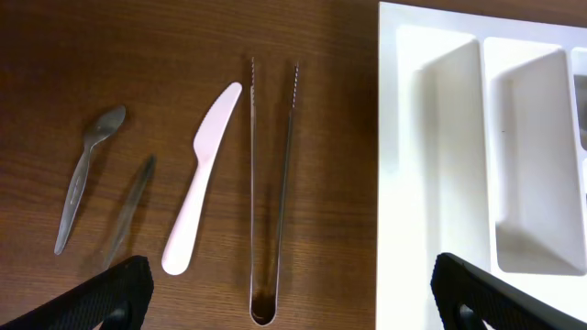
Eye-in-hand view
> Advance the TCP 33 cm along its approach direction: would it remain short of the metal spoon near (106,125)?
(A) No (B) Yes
(A) No
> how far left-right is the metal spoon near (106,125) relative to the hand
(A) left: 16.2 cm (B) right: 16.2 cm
(A) left: 16.2 cm
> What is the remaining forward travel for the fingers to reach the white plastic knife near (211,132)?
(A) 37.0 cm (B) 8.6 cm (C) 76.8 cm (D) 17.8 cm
(D) 17.8 cm
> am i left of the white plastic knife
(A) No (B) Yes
(A) No
